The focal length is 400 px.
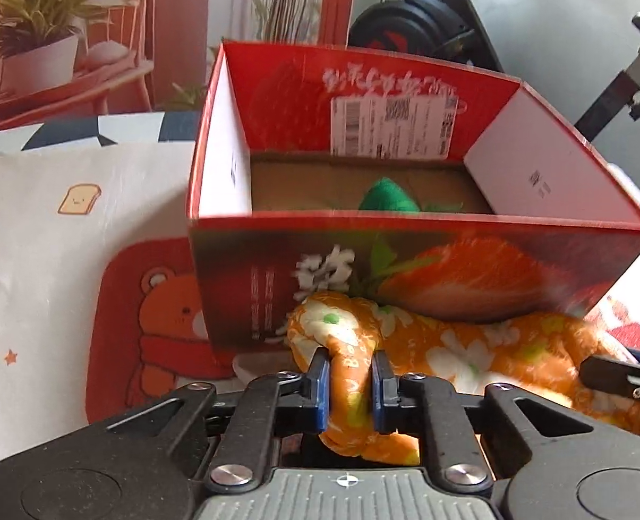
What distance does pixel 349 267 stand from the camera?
18.9 cm

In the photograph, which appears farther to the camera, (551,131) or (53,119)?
(53,119)

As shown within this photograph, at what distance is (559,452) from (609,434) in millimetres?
14

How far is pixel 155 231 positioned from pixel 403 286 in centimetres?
22.4

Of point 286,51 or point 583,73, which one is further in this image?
point 583,73

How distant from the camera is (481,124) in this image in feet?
1.282

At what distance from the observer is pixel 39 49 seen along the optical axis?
18.83 inches

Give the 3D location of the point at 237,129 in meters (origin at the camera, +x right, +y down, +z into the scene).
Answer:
(-0.072, -0.111, 0.323)

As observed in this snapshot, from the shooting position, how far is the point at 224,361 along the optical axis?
9.62 inches

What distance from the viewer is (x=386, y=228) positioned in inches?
6.80

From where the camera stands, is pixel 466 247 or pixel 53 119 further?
pixel 53 119

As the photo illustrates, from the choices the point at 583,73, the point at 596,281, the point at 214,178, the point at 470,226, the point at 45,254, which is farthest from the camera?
the point at 583,73

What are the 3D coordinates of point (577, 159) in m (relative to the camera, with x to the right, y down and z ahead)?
(0.225, -0.090, 0.288)

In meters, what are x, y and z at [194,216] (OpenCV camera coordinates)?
(-0.051, -0.017, 0.156)

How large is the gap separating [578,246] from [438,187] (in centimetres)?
20.9

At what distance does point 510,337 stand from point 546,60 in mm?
1170

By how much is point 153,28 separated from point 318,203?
22.05 inches

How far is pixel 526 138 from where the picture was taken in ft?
1.132

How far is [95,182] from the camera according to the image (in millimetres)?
355

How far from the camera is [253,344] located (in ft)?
0.761

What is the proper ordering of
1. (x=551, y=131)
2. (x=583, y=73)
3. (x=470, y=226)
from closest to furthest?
1. (x=470, y=226)
2. (x=551, y=131)
3. (x=583, y=73)

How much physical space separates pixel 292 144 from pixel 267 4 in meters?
0.551

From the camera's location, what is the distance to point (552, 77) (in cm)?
99.3
